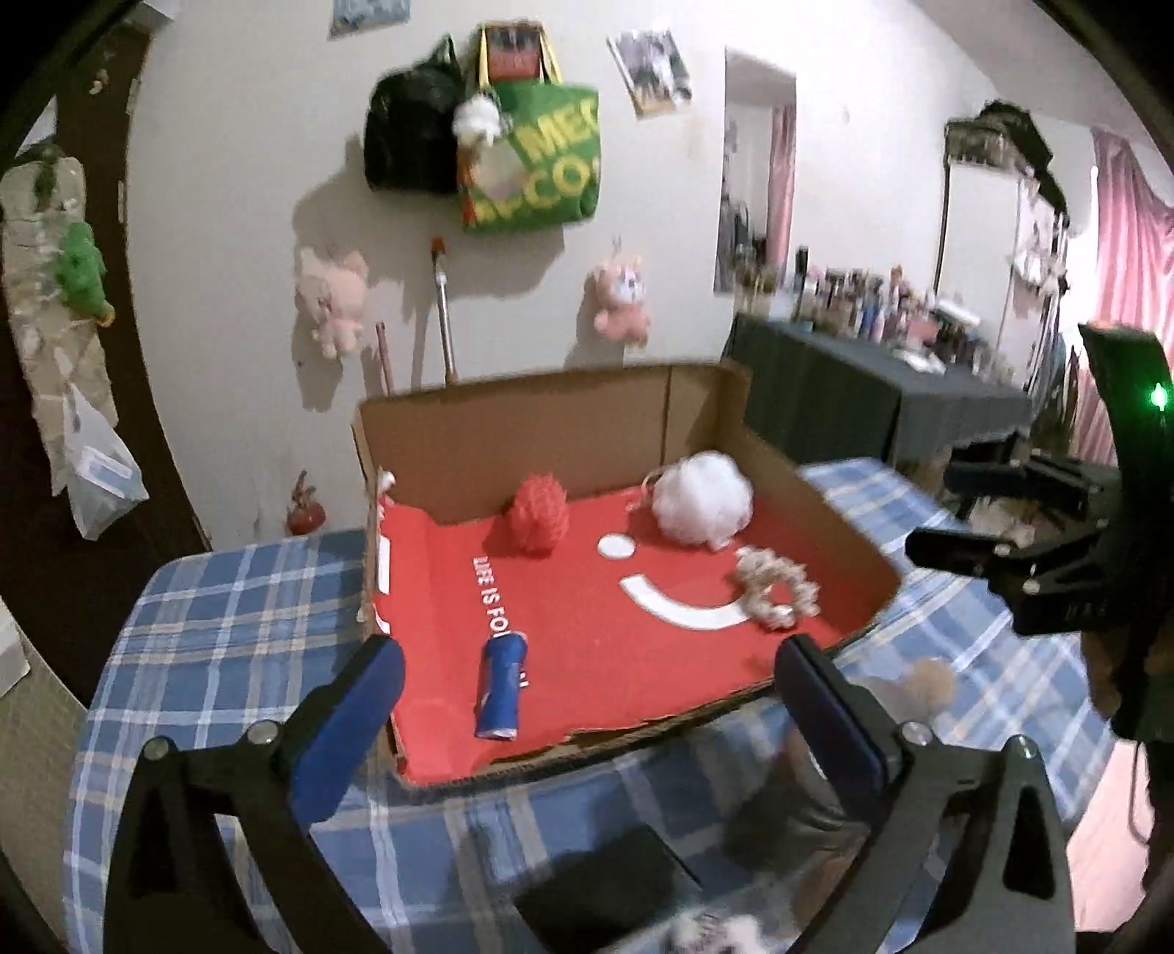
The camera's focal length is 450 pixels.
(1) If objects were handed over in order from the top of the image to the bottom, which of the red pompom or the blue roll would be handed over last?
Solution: the blue roll
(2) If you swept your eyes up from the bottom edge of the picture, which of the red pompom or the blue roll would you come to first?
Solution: the blue roll
